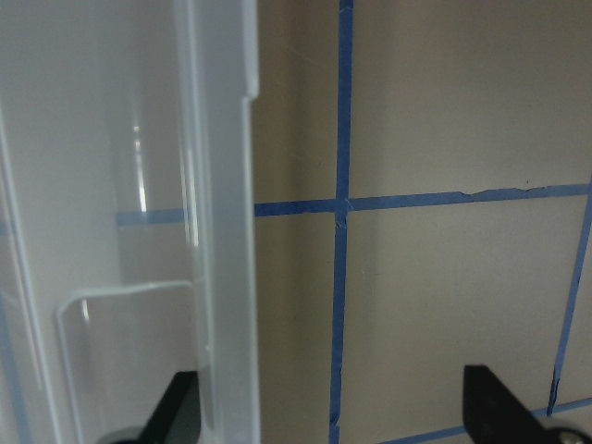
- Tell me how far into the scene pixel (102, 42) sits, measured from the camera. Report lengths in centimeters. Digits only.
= 25.9
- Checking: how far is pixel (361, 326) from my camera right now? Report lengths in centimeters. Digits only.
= 36.2
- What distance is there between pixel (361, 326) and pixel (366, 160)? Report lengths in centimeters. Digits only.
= 14.0
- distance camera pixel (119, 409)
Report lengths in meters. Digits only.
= 0.330
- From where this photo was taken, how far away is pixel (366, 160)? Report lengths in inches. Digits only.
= 12.7
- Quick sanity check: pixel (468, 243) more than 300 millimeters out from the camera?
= Yes
